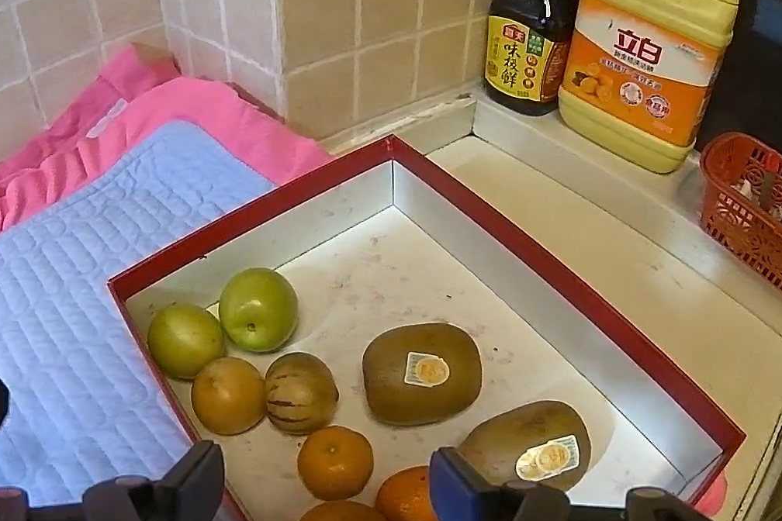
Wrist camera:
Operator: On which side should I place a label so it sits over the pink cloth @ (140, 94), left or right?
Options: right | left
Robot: left
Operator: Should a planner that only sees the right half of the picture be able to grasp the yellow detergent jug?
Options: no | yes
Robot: yes
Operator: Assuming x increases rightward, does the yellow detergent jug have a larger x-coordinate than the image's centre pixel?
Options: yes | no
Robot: yes
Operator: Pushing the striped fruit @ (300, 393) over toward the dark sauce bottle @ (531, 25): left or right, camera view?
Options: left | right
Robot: right
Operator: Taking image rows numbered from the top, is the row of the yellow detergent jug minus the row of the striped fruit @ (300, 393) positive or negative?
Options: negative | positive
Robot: negative
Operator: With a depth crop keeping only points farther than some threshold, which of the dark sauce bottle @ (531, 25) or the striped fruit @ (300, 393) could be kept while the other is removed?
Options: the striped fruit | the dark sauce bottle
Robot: the dark sauce bottle
